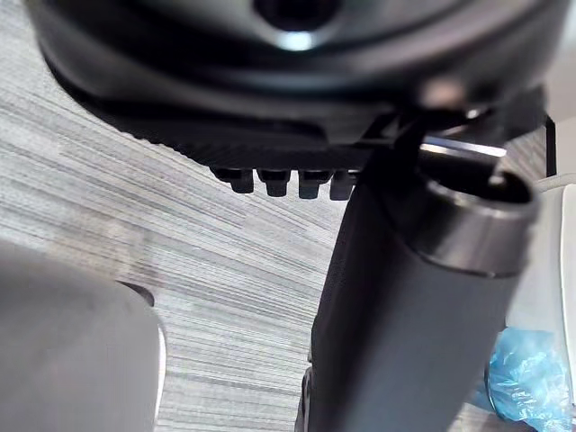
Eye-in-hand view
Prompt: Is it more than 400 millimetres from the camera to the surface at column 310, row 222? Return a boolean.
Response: true

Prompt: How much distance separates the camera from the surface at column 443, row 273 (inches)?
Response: Somewhere near 1.7 inches.

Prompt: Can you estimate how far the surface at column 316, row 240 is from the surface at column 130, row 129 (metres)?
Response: roughly 0.644 metres

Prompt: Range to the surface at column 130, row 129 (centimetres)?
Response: Roughly 5.5 centimetres from the viewpoint.

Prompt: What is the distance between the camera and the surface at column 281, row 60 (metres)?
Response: Around 0.044 metres.

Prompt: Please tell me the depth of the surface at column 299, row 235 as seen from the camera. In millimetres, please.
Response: That's 667 millimetres.

